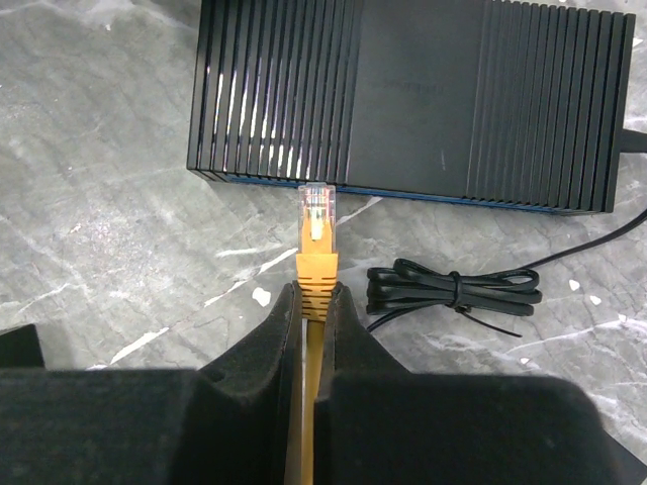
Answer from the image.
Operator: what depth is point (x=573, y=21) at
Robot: I'd say 13.8 cm.
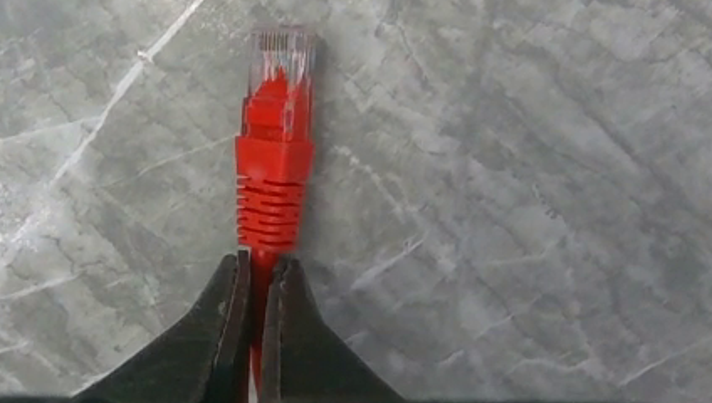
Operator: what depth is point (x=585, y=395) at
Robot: I'd say 15.9 cm.
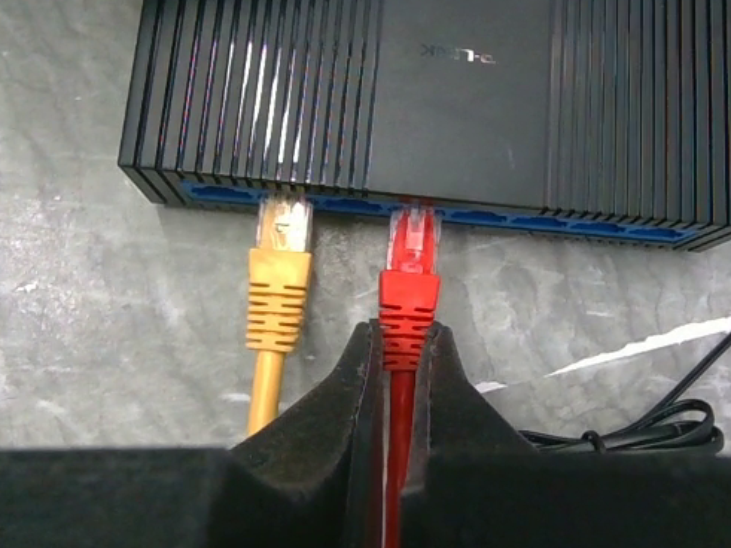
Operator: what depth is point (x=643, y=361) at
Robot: I'd say 16.4 cm.
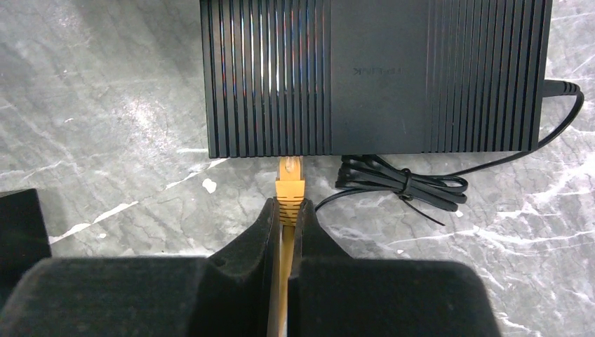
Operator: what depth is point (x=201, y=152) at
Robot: I'd say 15.0 cm.
